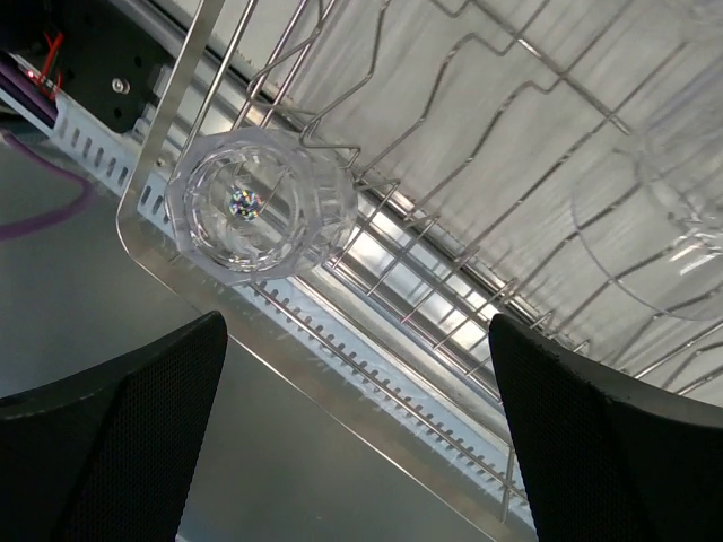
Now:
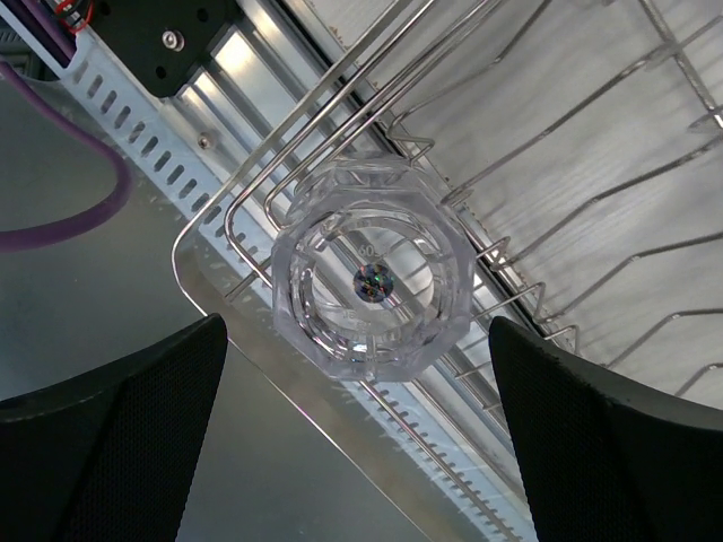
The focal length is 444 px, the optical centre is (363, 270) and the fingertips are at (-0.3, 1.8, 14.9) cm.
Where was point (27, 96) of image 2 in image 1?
[25, 154]
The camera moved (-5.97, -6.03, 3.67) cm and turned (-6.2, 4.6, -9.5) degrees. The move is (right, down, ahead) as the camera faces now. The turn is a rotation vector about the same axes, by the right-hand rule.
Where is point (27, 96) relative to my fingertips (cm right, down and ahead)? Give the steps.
Match in image 1: (25, 154)
Lens distortion: small
With the camera's turn undone = (25, 154) rotated by (6.2, -4.6, 9.5) degrees = (-21, 26)
Shift in y = 26 - 96 = -70 px
Pixels from centre = 26 - 270 = -244 px
Depth = (focal length * move down - pixels from centre * move ahead) / shift = (444 * (-6.03) - (-244) * 3.67) / (-70) = (-2677.32 - (-895.48)) / (-70) = -1781.84 / (-70) = 25.5 cm
Right of the camera: about -19.6 cm
Down from the camera: about -10.1 cm
Offset = (right, down, depth) - fingertips = (-19.6, -10.1, 25.5) - (-0.3, 1.8, 14.9) = (-19.3, -11.9, 10.6) cm
Would the fingertips close on that exact spot? no
